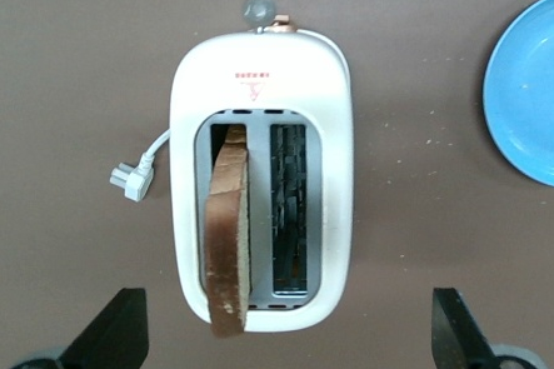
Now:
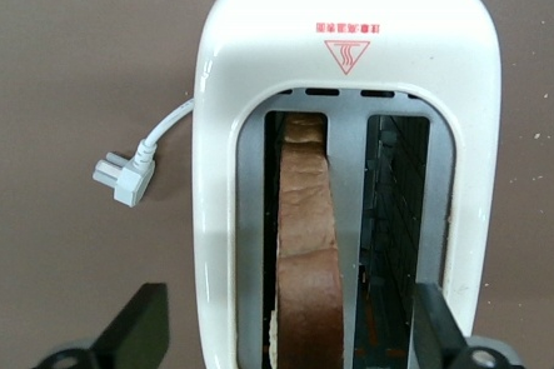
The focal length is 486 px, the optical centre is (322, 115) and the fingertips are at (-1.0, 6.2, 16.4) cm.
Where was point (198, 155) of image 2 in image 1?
[172, 151]
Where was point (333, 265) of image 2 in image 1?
[235, 198]
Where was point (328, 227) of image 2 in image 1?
[236, 181]
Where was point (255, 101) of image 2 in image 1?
[203, 119]
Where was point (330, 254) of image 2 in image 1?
[235, 193]
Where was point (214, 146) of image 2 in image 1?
[181, 146]
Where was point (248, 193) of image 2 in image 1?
[202, 174]
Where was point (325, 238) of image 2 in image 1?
[235, 186]
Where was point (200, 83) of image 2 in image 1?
[171, 110]
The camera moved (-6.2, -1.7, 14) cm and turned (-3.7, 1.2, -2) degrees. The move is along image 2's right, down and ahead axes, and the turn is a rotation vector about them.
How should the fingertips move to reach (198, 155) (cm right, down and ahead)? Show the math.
Same point in image 1: (172, 151)
Lens distortion: small
Corrected for the turn = (172, 151) rotated by (3.7, -1.2, 2) degrees = (161, 114)
Parallax in y = 114 − 155 = -41 px
Pixels from centre = 114 − 115 = -1 px
Depth = (focal length × move down − pixels from centre × move ahead) ÷ parallax = (486 × (-1.7) − (-1) × 14) ÷ (-41) = (-826.2 − (-14)) ÷ (-41) = -812.2 ÷ (-41) = 19.8 cm
Right of the camera = (x − centre x) × depth ÷ focal length = (198 − 322) × 19.8 ÷ 486 = -5.1 cm
Down from the camera = (y − centre y) × depth ÷ focal length = (155 − 115) × 19.8 ÷ 486 = 1.6 cm
Offset = (right, down, depth) − fingertips = (-5.1, 1.6, 19.8) − (-1.0, 6.2, 16.4) = (-4.1, -4.6, 3.4) cm
Between the fingers? no
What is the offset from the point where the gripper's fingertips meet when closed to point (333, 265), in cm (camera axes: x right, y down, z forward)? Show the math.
Same point in image 1: (235, 198)
Lens distortion: small
Corrected for the turn = (235, 198) rotated by (3.7, -1.2, 2) degrees = (223, 163)
Parallax in x = 223 − 333 = -110 px
Pixels from centre = 223 − 322 = -99 px
Depth = (focal length × move right − pixels from centre × move ahead) ÷ parallax = (486 × (-6.2) − (-99) × 14) ÷ (-110) = (-3013.2 − (-1386)) ÷ (-110) = -1627.2 ÷ (-110) = 14.8 cm
Right of the camera = (x − centre x) × depth ÷ focal length = (333 − 322) × 14.8 ÷ 486 = 0.3 cm
Down from the camera = (y − centre y) × depth ÷ focal length = (265 − 115) × 14.8 ÷ 486 = 4.6 cm
Offset = (right, down, depth) − fingertips = (0.3, 4.6, 14.8) − (-1.0, 6.2, 16.4) = (1.3, -1.6, -1.6) cm
Between the fingers? maybe
